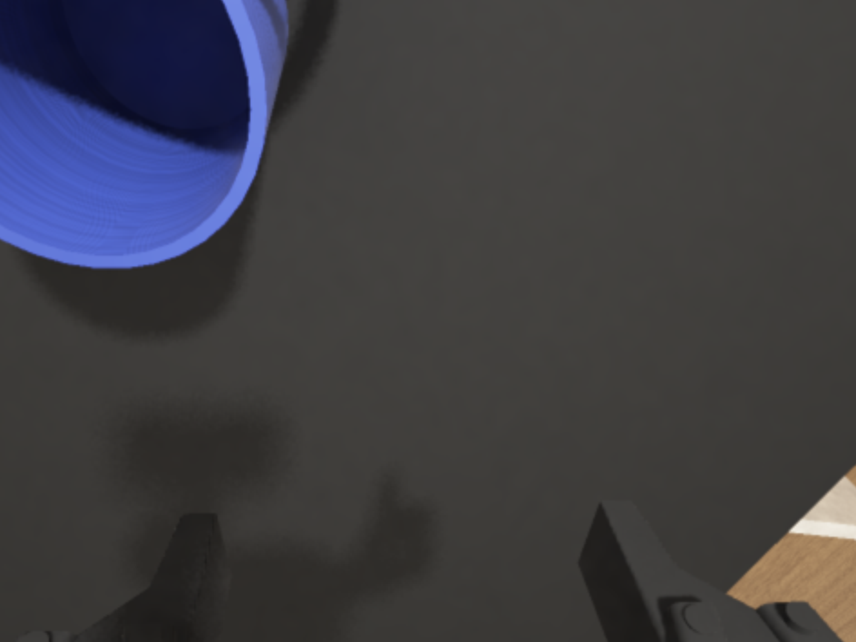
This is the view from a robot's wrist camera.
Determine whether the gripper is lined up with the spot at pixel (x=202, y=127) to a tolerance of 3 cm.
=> No
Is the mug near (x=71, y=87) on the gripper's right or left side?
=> Left
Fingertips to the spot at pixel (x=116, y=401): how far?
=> 22.3 cm
